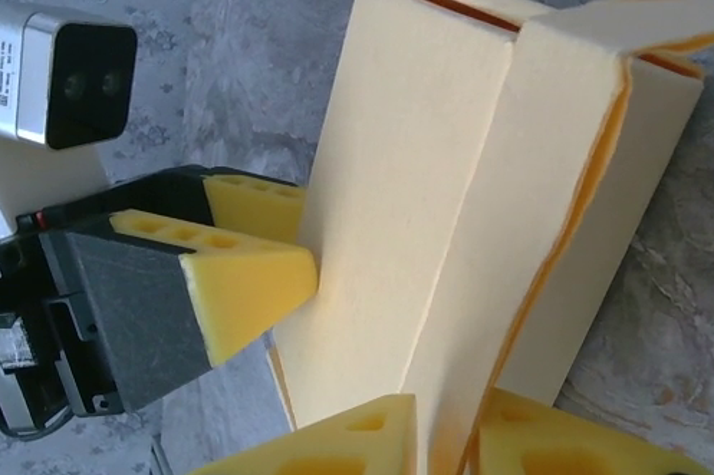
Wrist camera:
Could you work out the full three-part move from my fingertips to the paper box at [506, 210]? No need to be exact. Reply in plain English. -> I'd say 1 cm to the right, 3 cm up and 1 cm forward.
